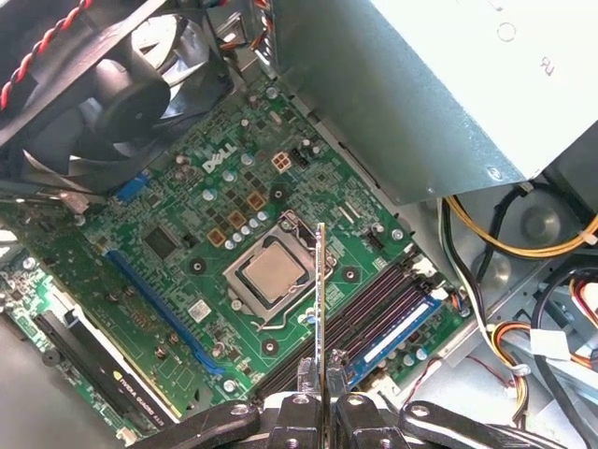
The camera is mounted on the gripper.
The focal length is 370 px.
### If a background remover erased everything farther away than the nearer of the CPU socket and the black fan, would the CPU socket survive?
no

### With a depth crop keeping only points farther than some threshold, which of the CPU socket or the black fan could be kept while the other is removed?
the CPU socket

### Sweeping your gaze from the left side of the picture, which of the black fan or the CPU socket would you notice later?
the CPU socket

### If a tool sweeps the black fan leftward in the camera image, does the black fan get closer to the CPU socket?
no

